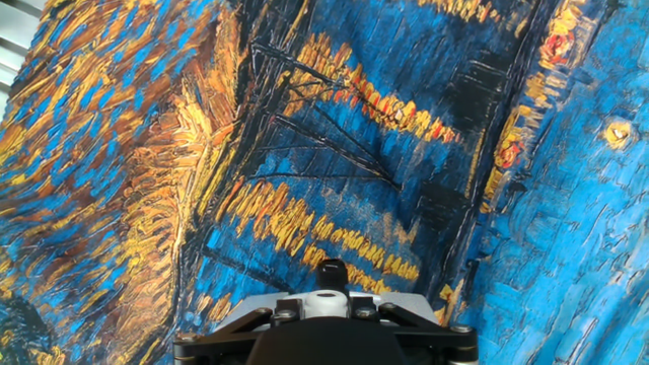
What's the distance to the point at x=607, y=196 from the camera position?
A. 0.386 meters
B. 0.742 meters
A. 0.386 meters
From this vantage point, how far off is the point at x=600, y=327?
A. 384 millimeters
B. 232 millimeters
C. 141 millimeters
A. 384 millimeters
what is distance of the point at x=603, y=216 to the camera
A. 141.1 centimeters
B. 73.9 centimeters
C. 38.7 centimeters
C. 38.7 centimeters
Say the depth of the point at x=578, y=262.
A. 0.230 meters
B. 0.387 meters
B. 0.387 meters
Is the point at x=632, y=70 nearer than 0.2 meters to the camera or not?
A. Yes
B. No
B. No
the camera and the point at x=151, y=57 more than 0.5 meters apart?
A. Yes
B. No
B. No
